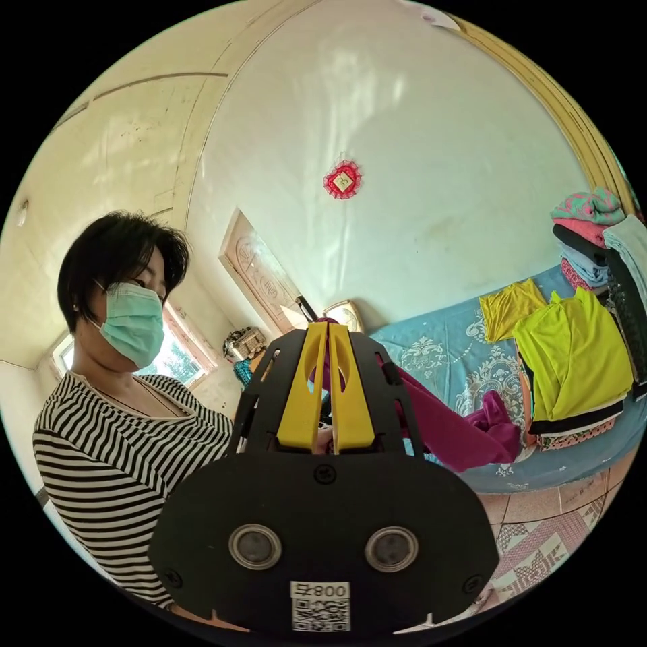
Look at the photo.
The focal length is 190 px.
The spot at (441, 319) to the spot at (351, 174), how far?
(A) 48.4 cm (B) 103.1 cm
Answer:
B
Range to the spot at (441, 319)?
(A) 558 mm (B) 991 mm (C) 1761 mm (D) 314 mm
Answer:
B
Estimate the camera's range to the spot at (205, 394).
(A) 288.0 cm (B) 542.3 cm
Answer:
A
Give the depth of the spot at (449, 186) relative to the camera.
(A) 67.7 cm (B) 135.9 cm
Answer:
A
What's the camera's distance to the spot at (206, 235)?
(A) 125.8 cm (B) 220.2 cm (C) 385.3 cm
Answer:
B
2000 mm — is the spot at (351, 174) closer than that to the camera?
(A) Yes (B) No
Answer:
A
